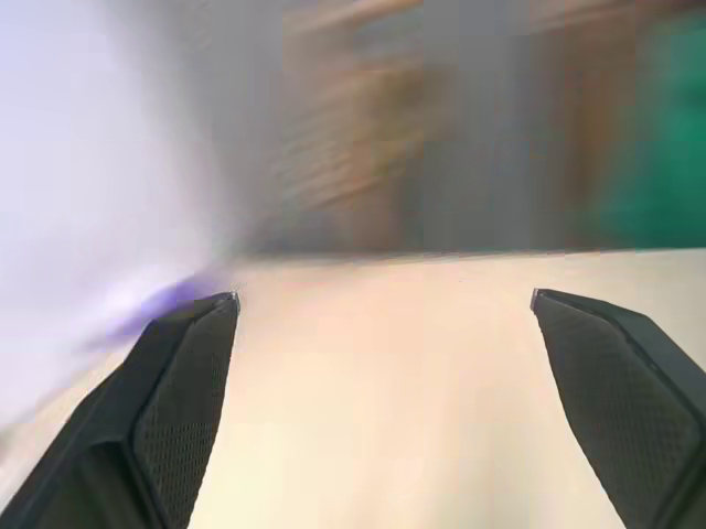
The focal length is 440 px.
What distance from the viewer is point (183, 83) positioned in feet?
2.58

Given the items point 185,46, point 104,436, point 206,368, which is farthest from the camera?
point 185,46

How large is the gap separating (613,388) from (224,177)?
836 millimetres

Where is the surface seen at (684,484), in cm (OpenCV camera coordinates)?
(4.6, 3.1, 6.1)

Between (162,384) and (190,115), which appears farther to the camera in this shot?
(190,115)

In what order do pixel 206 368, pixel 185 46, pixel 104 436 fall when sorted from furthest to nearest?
pixel 185 46
pixel 206 368
pixel 104 436

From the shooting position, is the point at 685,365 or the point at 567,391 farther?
the point at 567,391

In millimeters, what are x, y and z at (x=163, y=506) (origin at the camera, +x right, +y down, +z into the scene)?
(-28, 35, 63)

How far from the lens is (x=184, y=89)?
78.8cm

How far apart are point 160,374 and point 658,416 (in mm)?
74

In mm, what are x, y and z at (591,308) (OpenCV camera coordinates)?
(45, 8, 81)

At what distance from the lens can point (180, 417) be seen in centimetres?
6.8

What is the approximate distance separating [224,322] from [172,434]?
0.099ft

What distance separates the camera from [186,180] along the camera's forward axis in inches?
30.67

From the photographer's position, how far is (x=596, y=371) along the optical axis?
7.9 cm

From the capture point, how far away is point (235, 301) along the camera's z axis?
0.330ft

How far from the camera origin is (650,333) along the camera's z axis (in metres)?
0.07

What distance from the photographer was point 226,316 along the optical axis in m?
0.09

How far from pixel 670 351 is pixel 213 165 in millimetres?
846

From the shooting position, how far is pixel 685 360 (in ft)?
0.21

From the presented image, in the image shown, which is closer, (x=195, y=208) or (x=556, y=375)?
(x=556, y=375)

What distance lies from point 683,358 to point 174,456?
7.9 centimetres

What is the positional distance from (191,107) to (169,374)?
83.8 centimetres
